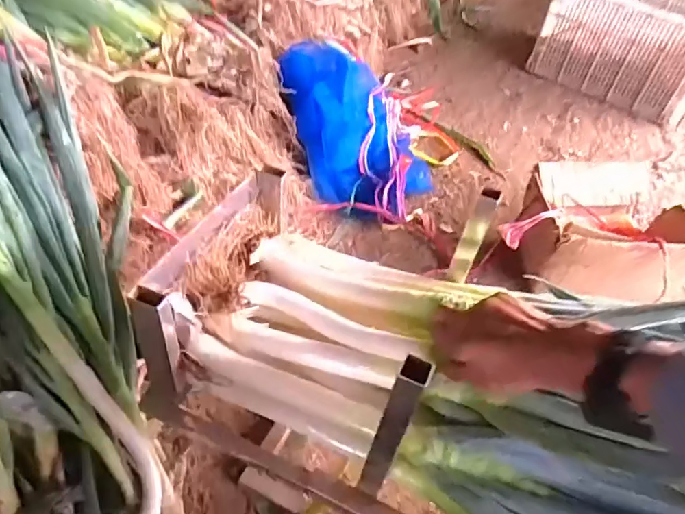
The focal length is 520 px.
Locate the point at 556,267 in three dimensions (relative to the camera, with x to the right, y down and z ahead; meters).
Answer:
(0.397, 0.020, 0.980)

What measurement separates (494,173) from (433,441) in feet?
3.065

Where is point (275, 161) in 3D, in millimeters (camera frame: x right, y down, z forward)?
(-150, -212, 1154)

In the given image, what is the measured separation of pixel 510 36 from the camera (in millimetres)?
1876

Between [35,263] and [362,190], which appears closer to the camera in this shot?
[35,263]

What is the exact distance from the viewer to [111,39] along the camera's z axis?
1044 mm

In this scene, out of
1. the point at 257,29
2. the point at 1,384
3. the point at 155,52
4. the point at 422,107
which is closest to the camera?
the point at 1,384

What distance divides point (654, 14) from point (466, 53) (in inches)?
21.61

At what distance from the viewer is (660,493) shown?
0.462 metres

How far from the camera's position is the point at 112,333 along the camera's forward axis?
0.745m

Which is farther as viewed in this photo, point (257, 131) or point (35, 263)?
point (257, 131)

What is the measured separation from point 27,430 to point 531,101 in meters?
1.488

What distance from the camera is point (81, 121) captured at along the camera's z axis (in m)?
0.845

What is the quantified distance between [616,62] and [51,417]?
63.90 inches

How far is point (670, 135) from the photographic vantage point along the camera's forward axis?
1.496 meters

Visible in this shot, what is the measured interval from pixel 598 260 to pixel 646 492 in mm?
556

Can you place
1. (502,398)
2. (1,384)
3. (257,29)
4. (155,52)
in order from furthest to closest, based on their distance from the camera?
1. (257,29)
2. (155,52)
3. (1,384)
4. (502,398)

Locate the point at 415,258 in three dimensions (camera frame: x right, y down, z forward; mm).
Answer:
(155, 2, 1116)

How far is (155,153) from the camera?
0.999 meters

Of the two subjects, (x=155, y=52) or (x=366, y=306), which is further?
(x=155, y=52)

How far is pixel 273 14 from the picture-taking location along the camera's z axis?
1.231 metres

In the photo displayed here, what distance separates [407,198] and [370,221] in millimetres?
124

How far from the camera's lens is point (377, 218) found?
1.135m
